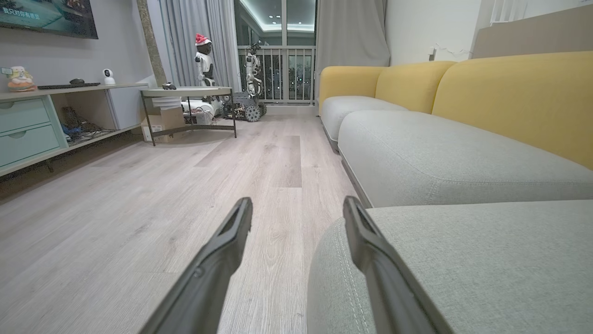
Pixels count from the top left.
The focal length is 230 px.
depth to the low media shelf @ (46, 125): 4 ft
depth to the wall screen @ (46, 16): 5 ft
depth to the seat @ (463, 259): 1 ft
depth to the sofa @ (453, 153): 2 ft
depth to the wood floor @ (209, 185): 4 ft
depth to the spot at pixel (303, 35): 11 ft
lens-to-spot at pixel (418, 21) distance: 7 ft
